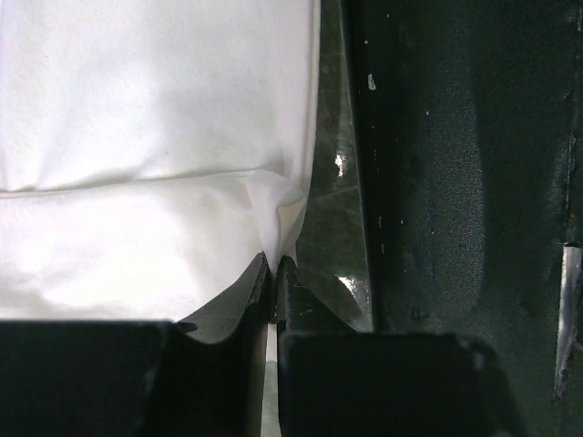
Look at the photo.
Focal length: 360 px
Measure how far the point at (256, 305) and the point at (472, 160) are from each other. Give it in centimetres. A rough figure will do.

9 centimetres

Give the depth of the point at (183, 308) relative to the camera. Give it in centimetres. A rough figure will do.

18 centimetres

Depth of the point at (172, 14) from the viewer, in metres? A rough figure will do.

0.14 metres

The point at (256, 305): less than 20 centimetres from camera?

yep

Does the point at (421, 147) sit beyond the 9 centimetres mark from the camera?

yep

